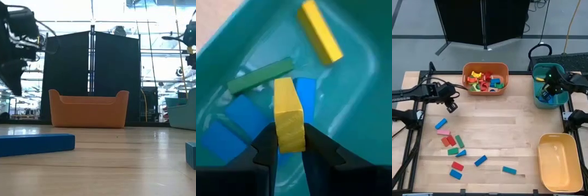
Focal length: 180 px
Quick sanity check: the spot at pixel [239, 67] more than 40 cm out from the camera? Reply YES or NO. NO
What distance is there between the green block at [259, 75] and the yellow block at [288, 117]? 11.6 cm
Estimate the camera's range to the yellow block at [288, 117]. 8.6 cm
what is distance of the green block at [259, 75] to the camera 19.1 cm
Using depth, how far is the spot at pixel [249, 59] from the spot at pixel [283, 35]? 5.2 cm
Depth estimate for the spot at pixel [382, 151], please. 17.3 cm
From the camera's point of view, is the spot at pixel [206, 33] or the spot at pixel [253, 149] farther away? the spot at pixel [206, 33]
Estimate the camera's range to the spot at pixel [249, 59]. 20.8 cm
